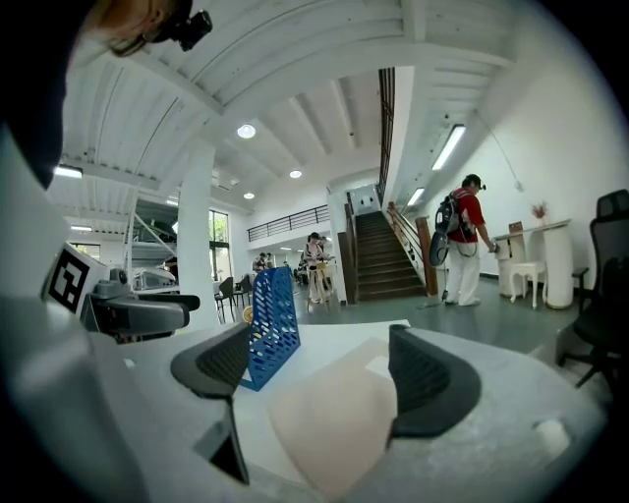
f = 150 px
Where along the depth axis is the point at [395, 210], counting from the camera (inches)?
Around 153.4 inches.
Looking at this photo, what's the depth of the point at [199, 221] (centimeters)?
Around 121.8 centimeters.
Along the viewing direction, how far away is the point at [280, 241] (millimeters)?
Around 7739 millimeters.
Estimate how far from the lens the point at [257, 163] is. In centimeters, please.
Around 616.1 centimeters.
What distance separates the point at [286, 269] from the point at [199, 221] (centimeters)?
Around 129.6 centimeters.
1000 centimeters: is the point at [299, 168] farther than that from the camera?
No.
